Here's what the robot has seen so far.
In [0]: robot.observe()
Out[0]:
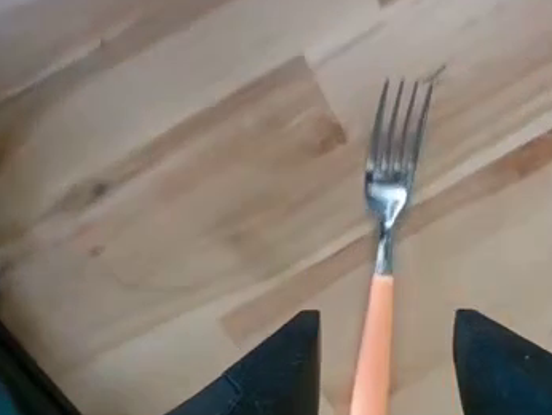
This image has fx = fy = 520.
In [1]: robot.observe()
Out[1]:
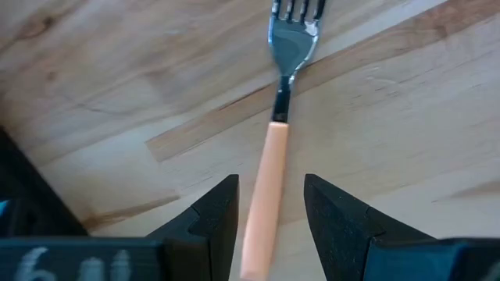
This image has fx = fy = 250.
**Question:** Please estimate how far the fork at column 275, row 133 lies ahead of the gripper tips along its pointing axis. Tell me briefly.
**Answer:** The fork at column 275, row 133 is 3.5 cm ahead.

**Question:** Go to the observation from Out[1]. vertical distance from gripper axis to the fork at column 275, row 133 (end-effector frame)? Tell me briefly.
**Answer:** Jog 1.3 cm up.

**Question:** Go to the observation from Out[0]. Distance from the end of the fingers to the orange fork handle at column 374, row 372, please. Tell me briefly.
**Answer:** It measures 16.7 cm.

